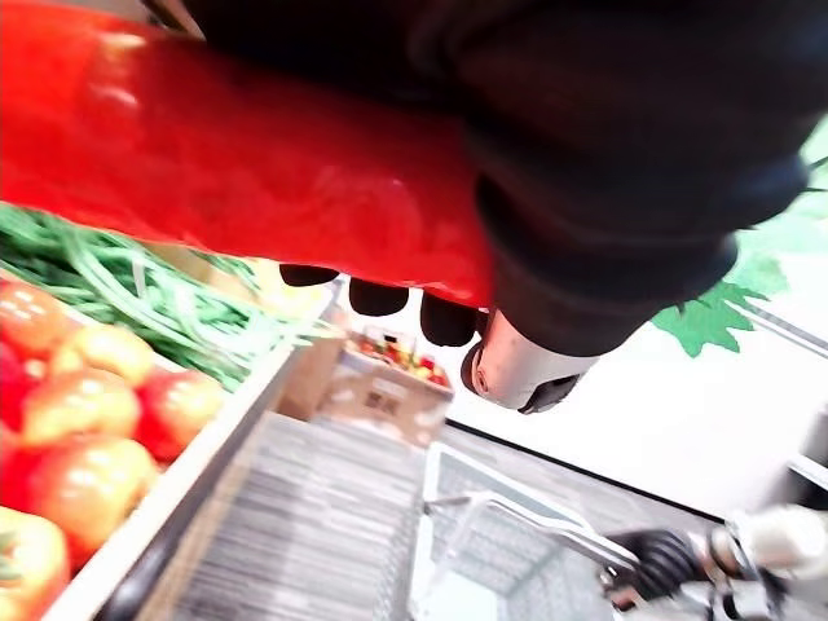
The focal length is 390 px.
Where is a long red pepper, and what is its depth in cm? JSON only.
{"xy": [142, 135], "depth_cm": 7.3}
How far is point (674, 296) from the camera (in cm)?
7.0
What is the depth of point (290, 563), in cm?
105.8
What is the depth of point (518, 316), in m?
0.09
